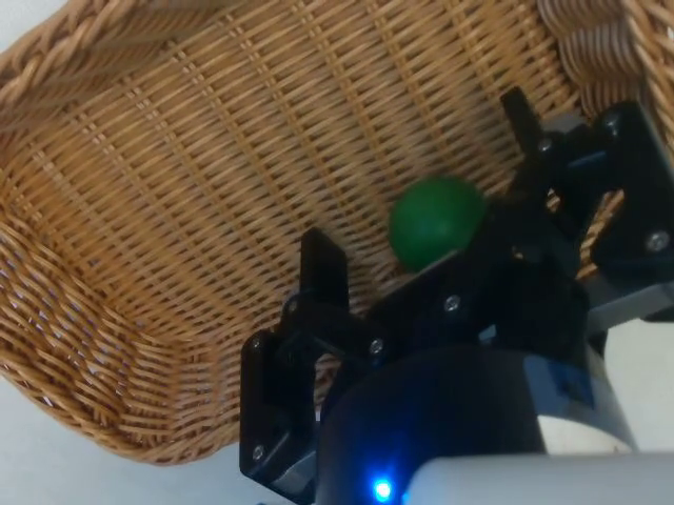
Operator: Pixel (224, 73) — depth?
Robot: The camera is 25.7 centimetres from pixel (224, 73).
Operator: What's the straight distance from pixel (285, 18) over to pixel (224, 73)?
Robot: Looks like 3.3 centimetres.
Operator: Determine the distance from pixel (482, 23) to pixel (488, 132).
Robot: About 4.3 centimetres.
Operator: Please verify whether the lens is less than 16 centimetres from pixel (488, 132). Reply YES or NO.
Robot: NO
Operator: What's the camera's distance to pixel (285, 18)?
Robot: Depth: 24.4 centimetres.
